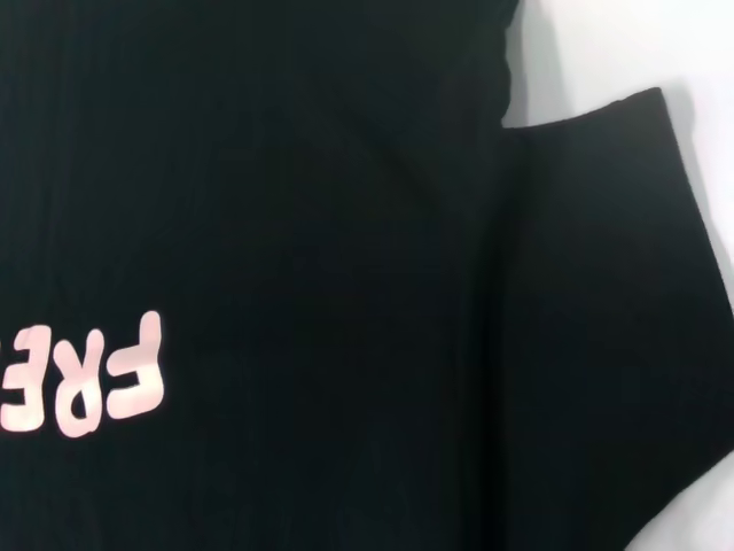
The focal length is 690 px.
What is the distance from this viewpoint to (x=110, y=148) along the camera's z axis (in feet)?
1.250

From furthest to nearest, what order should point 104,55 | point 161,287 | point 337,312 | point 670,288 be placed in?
point 104,55
point 161,287
point 337,312
point 670,288

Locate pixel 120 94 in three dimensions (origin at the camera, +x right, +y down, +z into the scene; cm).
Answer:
(-14.0, -10.1, 38.9)

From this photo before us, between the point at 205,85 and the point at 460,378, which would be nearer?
the point at 460,378

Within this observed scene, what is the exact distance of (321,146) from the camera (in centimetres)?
30.8

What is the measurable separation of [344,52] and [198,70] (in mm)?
90

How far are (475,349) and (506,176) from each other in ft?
0.213

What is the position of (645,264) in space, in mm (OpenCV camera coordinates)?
(88, -4, 228)

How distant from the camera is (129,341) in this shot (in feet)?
1.107

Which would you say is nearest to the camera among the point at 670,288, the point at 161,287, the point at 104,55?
the point at 670,288

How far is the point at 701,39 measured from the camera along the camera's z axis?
0.240 m

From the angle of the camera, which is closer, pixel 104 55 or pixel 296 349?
pixel 296 349

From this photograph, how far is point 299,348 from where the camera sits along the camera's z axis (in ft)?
0.939

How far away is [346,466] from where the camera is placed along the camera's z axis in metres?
0.262

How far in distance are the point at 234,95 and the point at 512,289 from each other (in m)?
0.179

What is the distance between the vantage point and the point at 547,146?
255 mm

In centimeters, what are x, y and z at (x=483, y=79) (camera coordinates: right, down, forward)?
(4.2, -7.7, 27.1)

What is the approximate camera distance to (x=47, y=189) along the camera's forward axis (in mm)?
400

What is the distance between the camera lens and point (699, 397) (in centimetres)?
21.0

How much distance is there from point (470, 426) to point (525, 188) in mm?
88

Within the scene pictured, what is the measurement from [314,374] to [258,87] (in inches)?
5.76

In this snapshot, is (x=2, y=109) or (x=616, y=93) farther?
(x=2, y=109)

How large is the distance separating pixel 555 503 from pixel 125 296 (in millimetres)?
228
